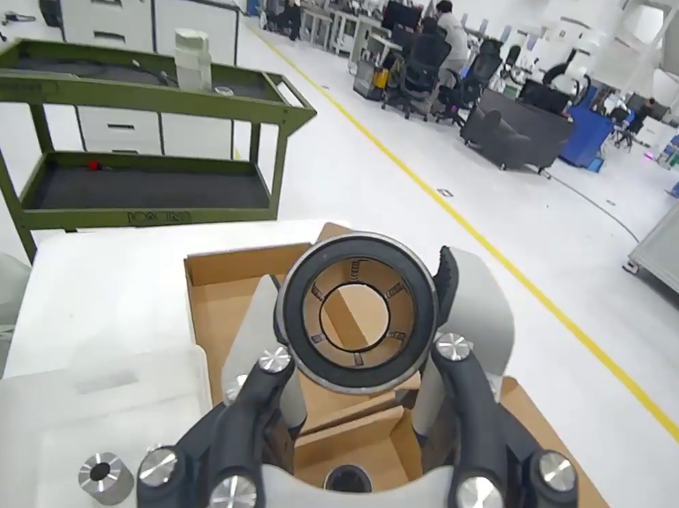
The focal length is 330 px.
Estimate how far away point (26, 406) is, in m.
0.32
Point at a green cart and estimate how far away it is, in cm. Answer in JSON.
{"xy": [154, 188], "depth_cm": 103.7}
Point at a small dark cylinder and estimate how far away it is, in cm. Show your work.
Pixel: (348, 480)
Edges: (326, 477), (370, 479)
Size in pixels = √((370 - 326)² + (479 - 477)²) = 44 px
Real size ≈ 4.6 cm
Distance from the camera = focal length × real size / size in pixels = 330 × 4.6 / 44 = 34.5 cm
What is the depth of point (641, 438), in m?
1.35
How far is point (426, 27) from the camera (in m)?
3.71
